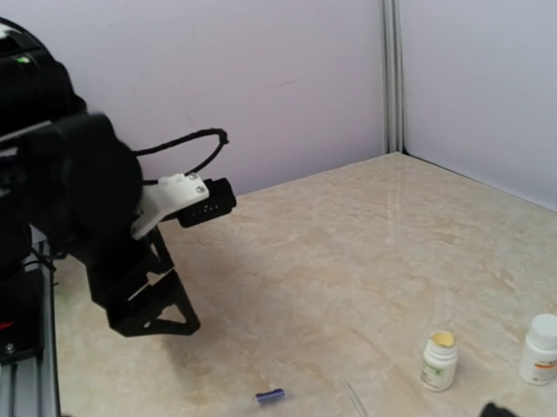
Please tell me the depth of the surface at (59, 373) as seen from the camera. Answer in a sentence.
I'd estimate 41.9 cm.

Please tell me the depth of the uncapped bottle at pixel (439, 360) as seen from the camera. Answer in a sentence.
I'd estimate 34.3 cm.

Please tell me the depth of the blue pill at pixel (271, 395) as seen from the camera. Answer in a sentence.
I'd estimate 36.9 cm.

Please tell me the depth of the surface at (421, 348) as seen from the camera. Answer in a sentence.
I'd estimate 40.7 cm.

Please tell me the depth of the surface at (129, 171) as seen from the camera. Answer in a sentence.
I'd estimate 27.5 cm.

